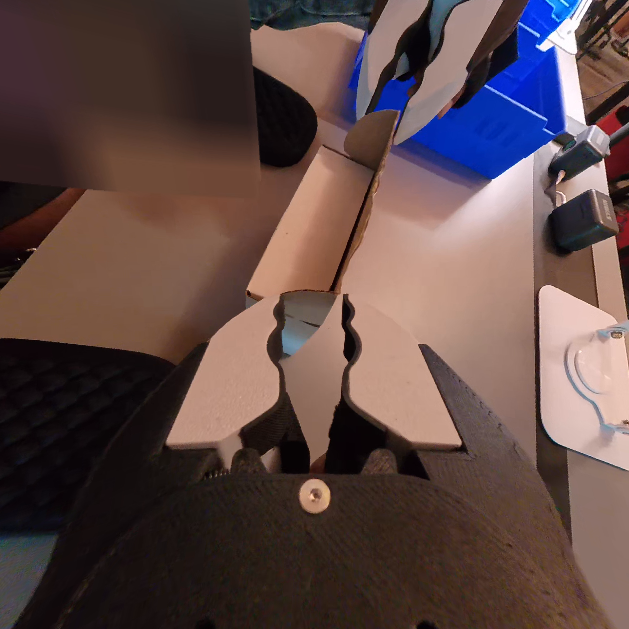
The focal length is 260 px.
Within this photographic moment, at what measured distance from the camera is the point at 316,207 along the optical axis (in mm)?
201

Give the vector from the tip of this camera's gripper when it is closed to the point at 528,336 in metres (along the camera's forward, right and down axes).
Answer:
(0.221, 0.297, 0.039)

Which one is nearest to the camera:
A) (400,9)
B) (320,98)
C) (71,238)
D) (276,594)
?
(276,594)

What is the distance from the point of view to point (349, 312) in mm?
116

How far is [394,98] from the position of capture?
36.8 cm

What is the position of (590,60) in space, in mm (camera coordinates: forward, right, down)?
(2812, 2941, -2711)

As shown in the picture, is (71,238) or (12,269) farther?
(12,269)

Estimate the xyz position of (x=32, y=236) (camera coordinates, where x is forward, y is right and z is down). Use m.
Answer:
(0.276, -0.295, -0.081)

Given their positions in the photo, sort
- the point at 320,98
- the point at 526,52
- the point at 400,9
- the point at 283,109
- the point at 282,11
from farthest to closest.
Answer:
the point at 526,52
the point at 320,98
the point at 283,109
the point at 282,11
the point at 400,9

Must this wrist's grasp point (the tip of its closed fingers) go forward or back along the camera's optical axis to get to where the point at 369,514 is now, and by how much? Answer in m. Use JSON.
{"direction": "back", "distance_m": 0.097}

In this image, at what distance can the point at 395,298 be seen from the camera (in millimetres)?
325

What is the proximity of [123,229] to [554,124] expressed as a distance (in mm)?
568

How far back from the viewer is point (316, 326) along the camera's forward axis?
0.592 feet

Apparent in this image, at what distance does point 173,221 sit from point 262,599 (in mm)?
310

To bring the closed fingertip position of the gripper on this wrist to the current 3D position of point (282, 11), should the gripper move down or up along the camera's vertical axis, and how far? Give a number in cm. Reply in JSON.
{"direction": "up", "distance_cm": 29.9}

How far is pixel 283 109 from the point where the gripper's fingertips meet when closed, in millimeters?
322

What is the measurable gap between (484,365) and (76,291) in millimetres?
444

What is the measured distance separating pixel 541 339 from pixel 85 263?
1.788 feet

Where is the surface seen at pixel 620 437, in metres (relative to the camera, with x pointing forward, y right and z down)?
(0.350, 0.406, 0.163)

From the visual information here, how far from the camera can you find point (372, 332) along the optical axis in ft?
0.328

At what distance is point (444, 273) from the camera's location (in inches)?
14.09

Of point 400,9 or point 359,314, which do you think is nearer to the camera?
point 359,314

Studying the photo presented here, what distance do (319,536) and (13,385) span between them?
260mm

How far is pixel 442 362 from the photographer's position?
87 mm

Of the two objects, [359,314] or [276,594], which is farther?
[359,314]

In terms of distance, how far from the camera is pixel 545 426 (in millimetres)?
323

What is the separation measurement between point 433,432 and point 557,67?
63.6 cm
